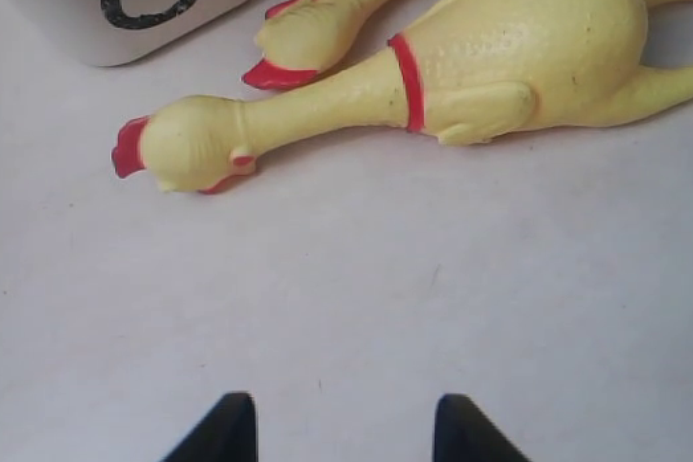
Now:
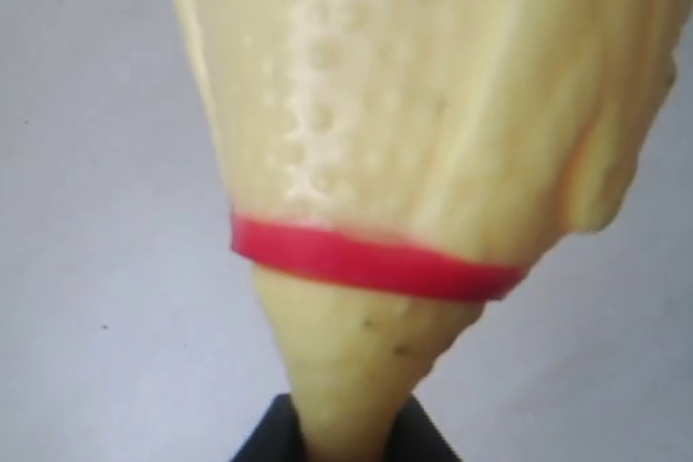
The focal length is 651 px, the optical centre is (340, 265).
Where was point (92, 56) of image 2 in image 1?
[73, 235]
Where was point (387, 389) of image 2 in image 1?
moved
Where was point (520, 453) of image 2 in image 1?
out of view
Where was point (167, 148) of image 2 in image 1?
[118, 322]
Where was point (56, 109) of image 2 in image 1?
[26, 273]
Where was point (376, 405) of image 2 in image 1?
moved
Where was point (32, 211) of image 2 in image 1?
out of view
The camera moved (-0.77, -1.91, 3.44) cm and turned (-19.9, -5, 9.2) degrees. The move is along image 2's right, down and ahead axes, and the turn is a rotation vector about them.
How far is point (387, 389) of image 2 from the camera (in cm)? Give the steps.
In image 1: it moved, so can't triangulate
Depth by eye ≈ 9.7 cm
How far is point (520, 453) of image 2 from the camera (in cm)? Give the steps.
In image 1: out of view, so can't triangulate
Depth by eye ≈ 28.9 cm
